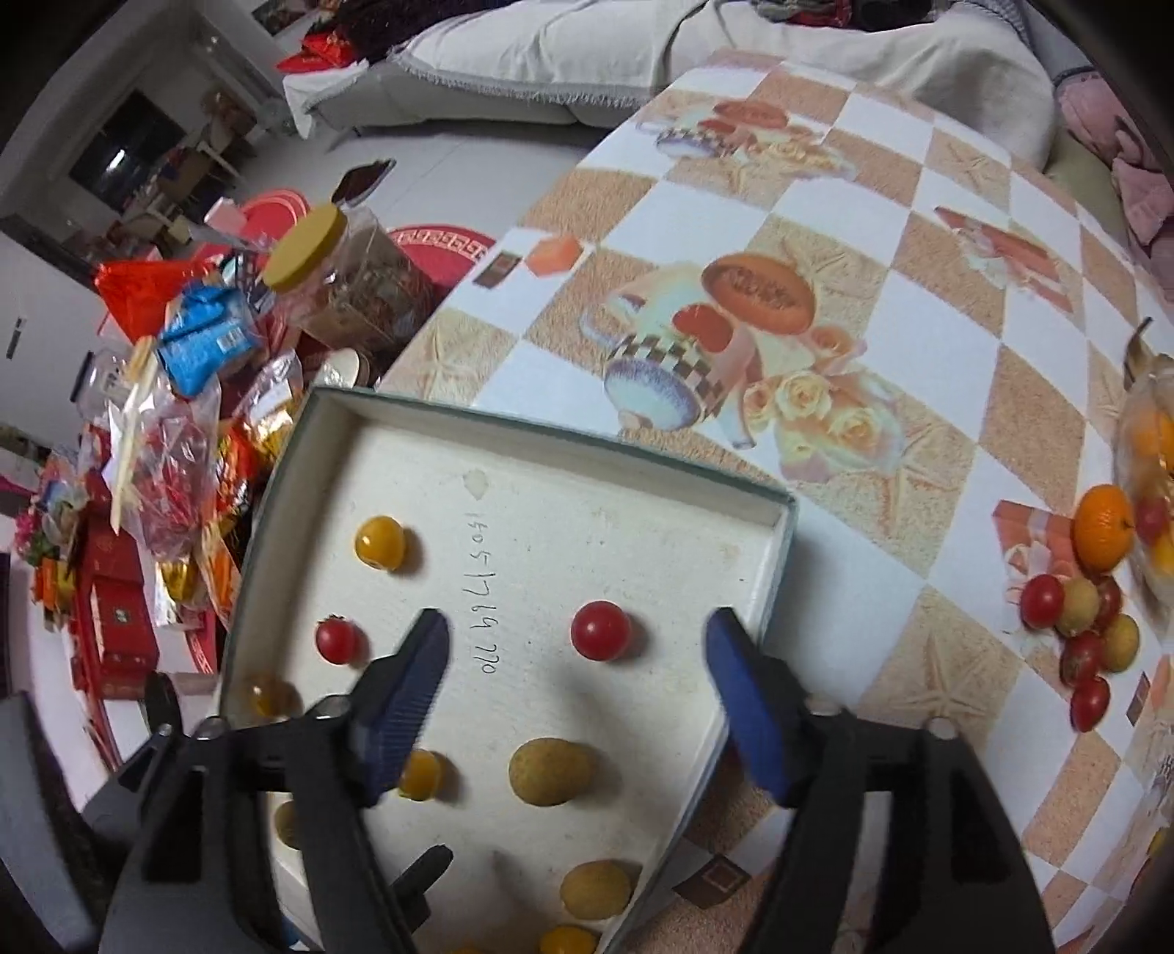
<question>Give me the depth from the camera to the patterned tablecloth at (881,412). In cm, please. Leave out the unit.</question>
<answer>14</answer>
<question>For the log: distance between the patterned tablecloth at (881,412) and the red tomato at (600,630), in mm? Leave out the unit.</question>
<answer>135</answer>
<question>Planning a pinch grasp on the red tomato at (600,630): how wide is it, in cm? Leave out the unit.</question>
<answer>2</answer>
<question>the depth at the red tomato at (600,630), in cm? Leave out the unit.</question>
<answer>14</answer>
